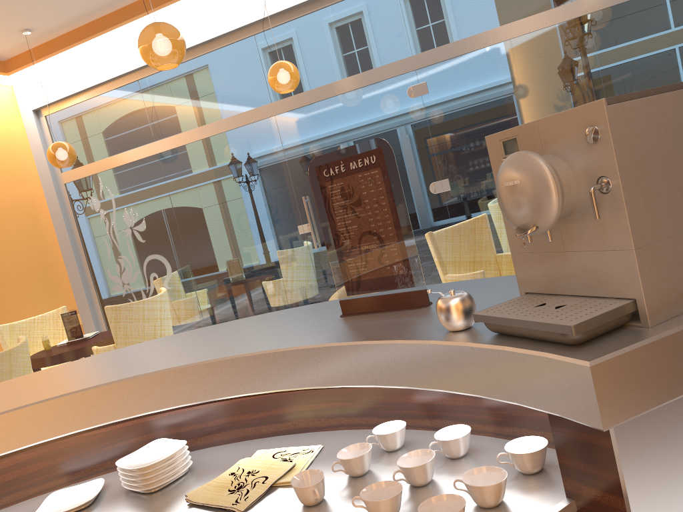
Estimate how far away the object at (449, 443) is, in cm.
122.8
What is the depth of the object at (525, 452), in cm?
109.8
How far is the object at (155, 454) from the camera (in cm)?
149.1
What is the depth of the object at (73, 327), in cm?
577.9
